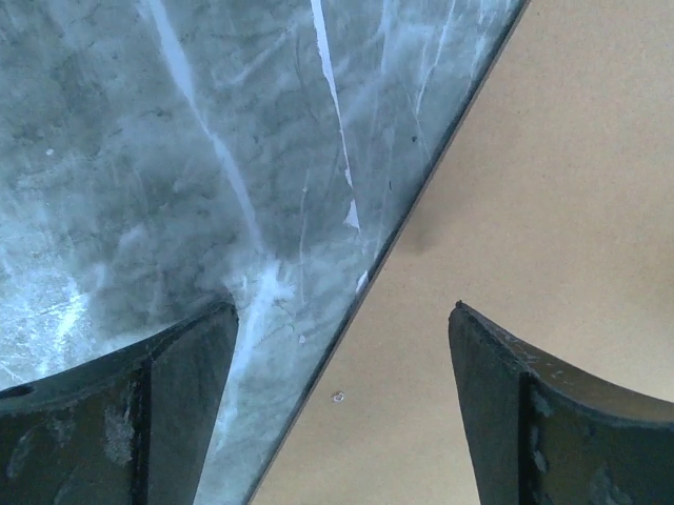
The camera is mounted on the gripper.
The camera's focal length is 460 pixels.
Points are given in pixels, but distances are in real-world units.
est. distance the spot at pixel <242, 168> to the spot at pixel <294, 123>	2.0 centimetres
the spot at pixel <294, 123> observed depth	13.3 centimetres
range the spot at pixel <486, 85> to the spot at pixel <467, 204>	4.3 centimetres
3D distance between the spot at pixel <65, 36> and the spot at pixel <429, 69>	9.7 centimetres
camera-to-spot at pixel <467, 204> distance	16.9 centimetres
